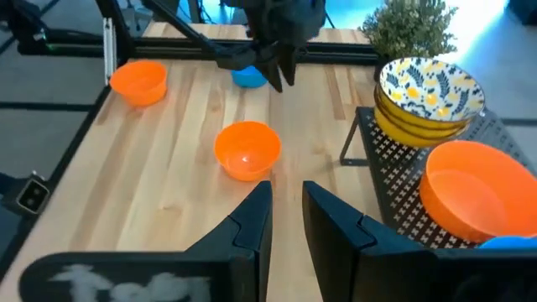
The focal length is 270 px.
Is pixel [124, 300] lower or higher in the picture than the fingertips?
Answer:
Lower
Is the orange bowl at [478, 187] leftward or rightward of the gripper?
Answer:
Right
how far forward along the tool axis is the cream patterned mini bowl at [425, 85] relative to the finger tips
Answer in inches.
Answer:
About 11.2 inches
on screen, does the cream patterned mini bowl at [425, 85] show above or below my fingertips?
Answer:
Above
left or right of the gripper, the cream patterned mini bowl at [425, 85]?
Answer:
Right
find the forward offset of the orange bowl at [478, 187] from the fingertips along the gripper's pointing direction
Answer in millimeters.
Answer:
About 197 millimeters
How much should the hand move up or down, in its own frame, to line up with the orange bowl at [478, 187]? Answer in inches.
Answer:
Down 4.0 inches
